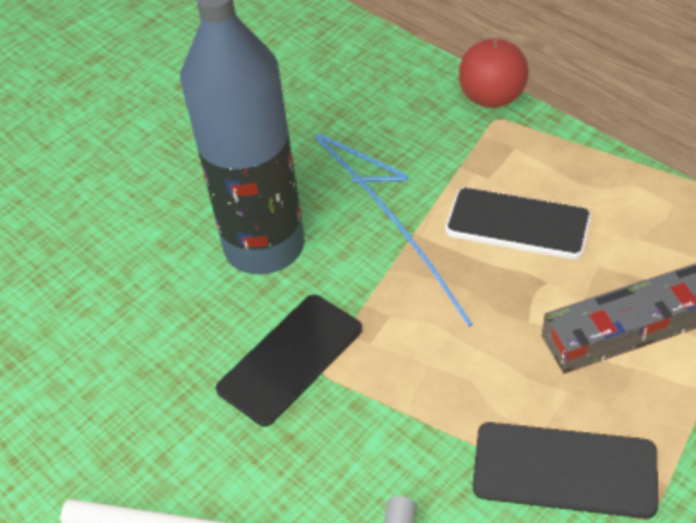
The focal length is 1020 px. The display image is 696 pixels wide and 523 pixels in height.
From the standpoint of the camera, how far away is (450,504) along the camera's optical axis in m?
0.876

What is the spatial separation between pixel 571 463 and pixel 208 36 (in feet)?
1.575

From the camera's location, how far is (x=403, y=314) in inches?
39.70

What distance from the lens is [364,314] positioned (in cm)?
101.2

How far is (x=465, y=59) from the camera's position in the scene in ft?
3.809

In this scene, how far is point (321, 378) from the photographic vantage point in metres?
0.969

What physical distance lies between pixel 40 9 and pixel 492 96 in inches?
25.20

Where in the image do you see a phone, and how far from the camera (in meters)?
(566, 470), 0.879 meters

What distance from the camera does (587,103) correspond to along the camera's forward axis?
217.5cm

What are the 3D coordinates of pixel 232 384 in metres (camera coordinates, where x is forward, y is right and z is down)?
(0.959, -0.110, 0.117)

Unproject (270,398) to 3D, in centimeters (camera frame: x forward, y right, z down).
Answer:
(94.6, -7.3, 12.8)

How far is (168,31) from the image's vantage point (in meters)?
1.329

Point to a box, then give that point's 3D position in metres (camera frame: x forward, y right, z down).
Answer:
[648, 311], at (0.944, 0.278, 0.046)

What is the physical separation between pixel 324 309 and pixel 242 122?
8.47 inches

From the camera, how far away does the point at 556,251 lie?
3.403 feet
